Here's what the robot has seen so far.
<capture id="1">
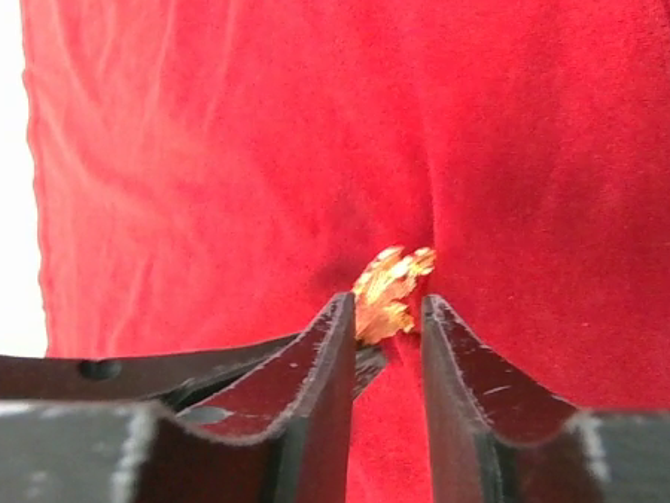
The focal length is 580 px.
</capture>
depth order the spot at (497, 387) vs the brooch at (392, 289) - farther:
brooch at (392, 289)
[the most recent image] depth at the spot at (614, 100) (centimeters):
13
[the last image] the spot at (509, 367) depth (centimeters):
9
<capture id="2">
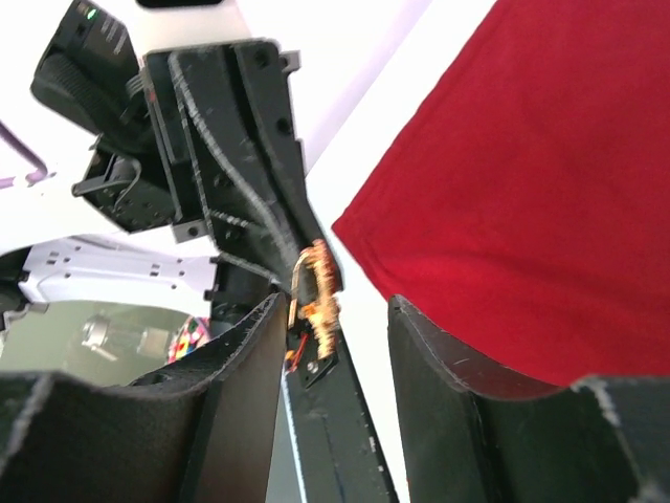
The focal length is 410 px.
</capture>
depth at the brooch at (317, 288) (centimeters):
17
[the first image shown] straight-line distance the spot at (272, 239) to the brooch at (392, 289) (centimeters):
9
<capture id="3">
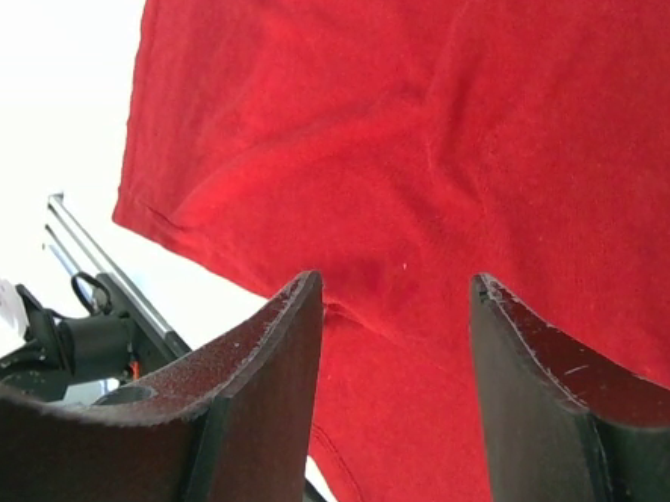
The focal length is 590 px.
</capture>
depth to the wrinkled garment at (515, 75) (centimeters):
28
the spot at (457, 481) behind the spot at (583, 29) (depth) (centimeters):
7
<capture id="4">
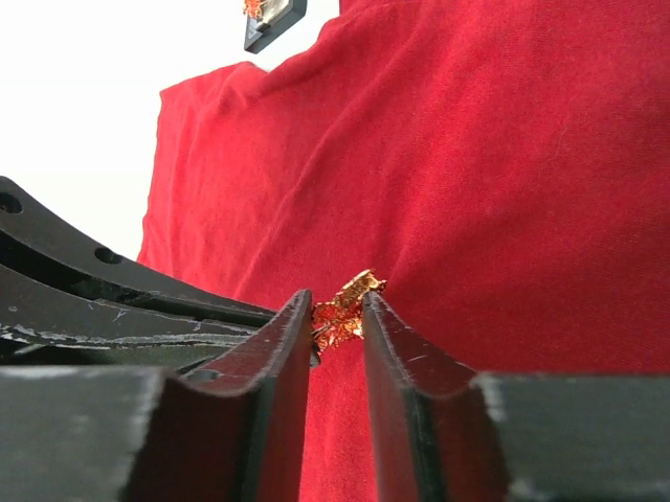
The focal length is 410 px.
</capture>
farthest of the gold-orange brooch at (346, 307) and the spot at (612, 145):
gold-orange brooch at (346, 307)
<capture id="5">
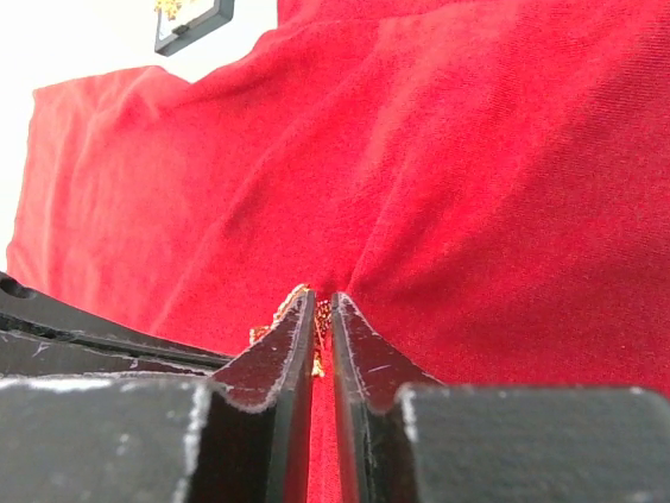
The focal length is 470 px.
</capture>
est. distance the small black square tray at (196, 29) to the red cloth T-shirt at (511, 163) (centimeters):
21
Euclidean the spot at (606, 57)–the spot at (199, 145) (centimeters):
19
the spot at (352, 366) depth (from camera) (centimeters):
9
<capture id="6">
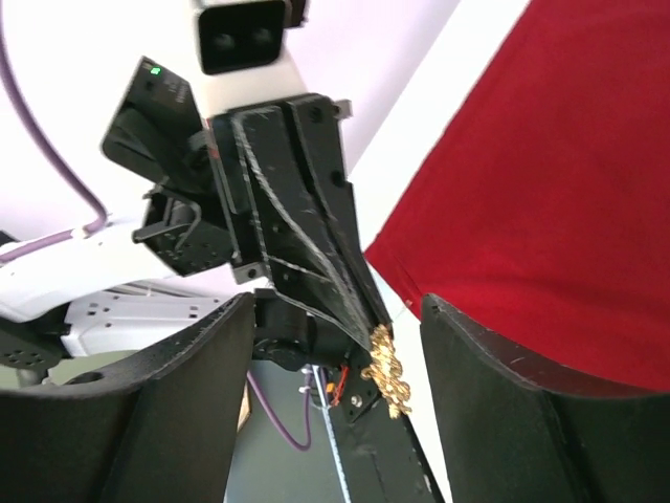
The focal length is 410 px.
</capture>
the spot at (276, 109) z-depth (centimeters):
20
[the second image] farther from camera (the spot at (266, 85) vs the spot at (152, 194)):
spot at (152, 194)
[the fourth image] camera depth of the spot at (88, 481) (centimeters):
3
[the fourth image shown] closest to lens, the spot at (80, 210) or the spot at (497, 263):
spot at (497, 263)
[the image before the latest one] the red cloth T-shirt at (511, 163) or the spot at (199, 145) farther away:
spot at (199, 145)
